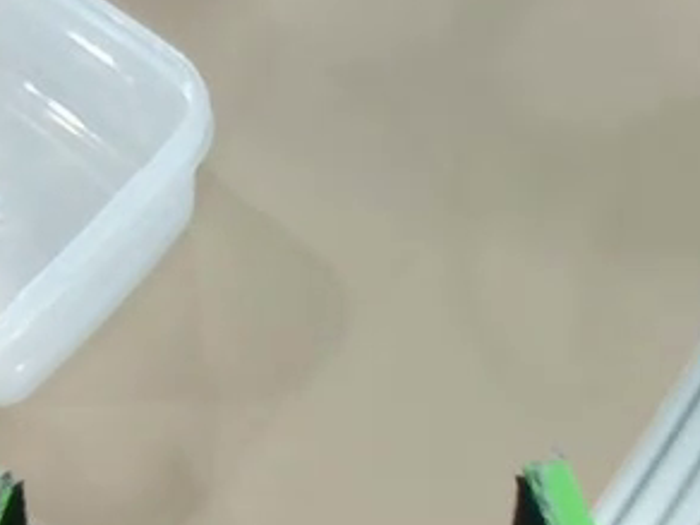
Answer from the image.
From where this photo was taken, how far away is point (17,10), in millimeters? The distance between the lens and point (17,10) is 479 mm.
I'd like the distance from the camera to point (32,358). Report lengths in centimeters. The distance from the camera to point (32,358) is 42.1 cm.
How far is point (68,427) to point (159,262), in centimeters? The real-world distance between point (68,427) and point (159,262) is approximately 11.0 cm.
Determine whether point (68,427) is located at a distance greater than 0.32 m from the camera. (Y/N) Y.
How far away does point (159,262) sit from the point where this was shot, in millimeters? Point (159,262) sits 497 mm from the camera.
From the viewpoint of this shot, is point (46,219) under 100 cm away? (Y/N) Y.
